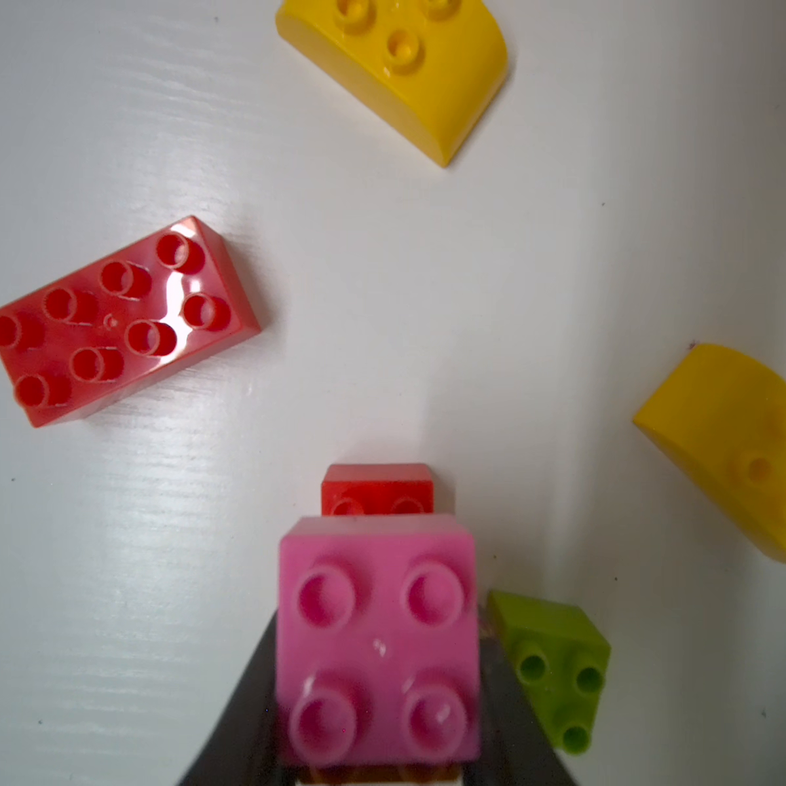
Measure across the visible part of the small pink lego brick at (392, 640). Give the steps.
True size ≈ 3.2 cm
Edges: (277, 643), (477, 638)
Size in pixels = sqrt((477 - 277)^2 + (643 - 638)^2) = 200 px
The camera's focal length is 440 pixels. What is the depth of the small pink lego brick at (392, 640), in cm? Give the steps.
Distance from the camera = focal length * true size / size in pixels = 440 * 3.2 / 200 = 7.0 cm
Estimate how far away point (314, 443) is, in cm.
13.8
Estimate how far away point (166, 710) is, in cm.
14.3
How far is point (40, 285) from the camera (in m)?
0.133
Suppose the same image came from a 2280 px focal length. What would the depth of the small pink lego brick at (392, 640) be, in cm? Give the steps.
Distance from the camera = focal length * true size / size in pixels = 2280 * 3.2 / 200 = 36.5 cm
